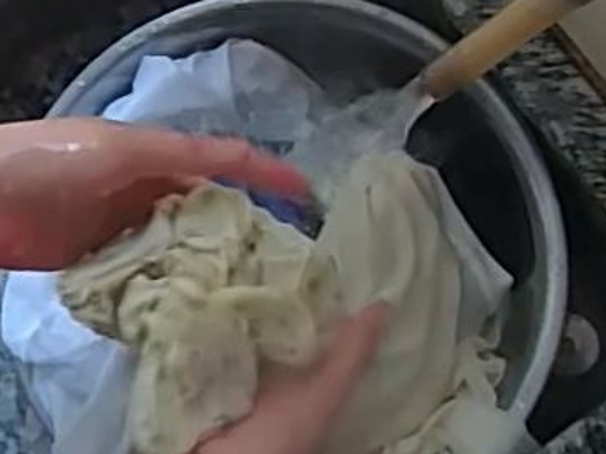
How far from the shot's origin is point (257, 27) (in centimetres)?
66.1

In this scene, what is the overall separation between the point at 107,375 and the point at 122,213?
173mm

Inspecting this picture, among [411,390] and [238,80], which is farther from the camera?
[238,80]

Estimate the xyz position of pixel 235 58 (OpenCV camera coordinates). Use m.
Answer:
(-0.048, -0.121, 0.668)

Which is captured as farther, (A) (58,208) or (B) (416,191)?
(B) (416,191)

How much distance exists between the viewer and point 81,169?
402 millimetres

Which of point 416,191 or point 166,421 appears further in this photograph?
point 416,191

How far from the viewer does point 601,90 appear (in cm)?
56.9

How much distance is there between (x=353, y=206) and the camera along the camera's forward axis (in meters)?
0.611

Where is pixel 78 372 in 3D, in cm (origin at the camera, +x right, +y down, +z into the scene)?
(-13.4, 8.6, 57.0)

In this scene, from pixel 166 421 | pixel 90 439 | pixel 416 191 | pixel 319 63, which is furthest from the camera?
pixel 319 63

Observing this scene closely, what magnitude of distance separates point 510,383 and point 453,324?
52mm

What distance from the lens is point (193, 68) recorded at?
648 millimetres

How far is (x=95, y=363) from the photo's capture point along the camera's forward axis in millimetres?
570

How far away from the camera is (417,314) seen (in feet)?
1.994

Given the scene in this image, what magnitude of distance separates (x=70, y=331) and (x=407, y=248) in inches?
8.54

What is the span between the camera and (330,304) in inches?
18.17

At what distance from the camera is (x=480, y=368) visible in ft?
2.063

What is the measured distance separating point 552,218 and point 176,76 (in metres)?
0.267

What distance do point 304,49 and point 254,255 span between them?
0.899ft

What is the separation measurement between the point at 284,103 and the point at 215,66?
0.061 meters

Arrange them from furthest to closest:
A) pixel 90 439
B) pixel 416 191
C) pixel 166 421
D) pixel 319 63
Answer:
pixel 319 63 → pixel 416 191 → pixel 90 439 → pixel 166 421

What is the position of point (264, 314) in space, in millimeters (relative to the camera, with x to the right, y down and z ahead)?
(-17, 39, 427)
